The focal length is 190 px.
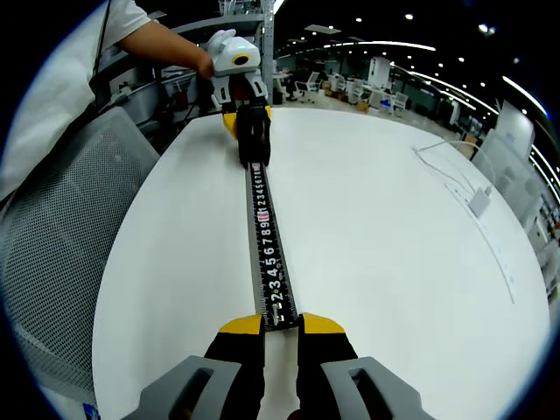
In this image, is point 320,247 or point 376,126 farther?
point 376,126

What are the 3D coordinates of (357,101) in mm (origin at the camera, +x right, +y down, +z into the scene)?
(1499, -2418, 2878)

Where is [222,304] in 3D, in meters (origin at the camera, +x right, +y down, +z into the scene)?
(-0.046, 0.063, 0.129)

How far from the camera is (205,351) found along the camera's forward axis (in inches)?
4.02

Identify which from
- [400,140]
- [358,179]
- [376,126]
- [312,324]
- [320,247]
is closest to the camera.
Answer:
[312,324]

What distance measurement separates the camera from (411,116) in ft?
10.153

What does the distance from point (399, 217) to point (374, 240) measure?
2.50 inches

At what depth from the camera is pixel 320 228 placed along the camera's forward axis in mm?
185

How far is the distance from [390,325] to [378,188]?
0.619ft

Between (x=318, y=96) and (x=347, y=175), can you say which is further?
(x=318, y=96)

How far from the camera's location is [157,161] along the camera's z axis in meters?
0.279

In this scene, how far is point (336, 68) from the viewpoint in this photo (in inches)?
133.45

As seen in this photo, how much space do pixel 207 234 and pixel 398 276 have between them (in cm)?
19.2

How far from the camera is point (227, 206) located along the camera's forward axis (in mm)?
200

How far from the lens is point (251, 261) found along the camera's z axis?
6.14 inches

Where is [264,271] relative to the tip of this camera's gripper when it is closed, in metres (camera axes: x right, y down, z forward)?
(-0.017, -0.024, 0.012)

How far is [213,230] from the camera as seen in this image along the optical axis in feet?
0.580

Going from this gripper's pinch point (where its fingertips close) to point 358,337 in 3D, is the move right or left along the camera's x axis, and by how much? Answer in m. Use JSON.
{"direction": "right", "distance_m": 0.054}

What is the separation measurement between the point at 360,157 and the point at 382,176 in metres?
0.059

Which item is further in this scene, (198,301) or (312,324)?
(198,301)

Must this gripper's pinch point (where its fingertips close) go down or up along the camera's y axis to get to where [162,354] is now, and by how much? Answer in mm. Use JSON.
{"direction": "down", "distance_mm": 39}

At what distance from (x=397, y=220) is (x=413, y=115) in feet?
16.788

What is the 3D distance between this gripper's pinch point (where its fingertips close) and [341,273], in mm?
57

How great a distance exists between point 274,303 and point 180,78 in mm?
1502

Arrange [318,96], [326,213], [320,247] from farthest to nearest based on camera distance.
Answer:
[318,96] > [326,213] > [320,247]

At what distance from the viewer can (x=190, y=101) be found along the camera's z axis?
98.9 centimetres

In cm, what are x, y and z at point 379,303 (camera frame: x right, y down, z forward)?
(8.3, 6.9, 13.2)
